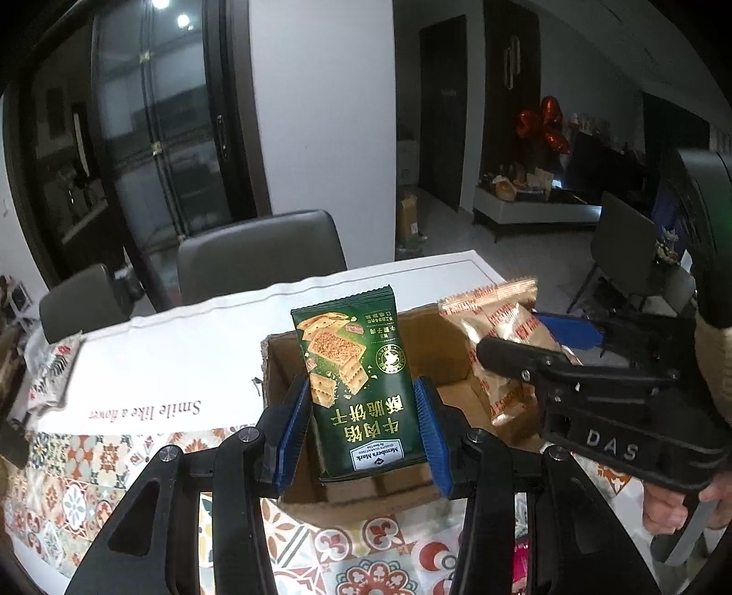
Estimate depth: pixel (x=261, y=132). Report lengths in centimeters.

93.3

Estimate depth: pixel (x=415, y=348). Report lengths in centimeters.

28.2

Estimate depth: pixel (x=479, y=156). Report lengths in centimeters.

203.5

